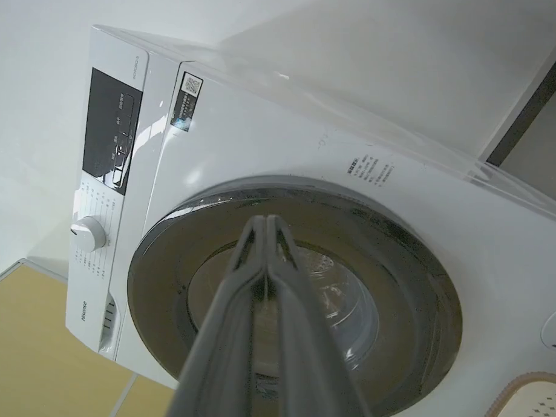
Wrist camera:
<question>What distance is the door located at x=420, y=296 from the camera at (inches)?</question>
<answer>Roughly 15.2 in from the viewpoint.</answer>
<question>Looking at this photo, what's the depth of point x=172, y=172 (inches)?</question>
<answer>Its depth is about 15.4 in.</answer>
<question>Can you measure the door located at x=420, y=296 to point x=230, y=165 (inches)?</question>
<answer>~11.5 in</answer>
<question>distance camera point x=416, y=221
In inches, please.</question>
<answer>I'd estimate 15.0 in.</answer>
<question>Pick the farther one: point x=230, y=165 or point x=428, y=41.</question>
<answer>Point x=428, y=41, it's more distant.</answer>
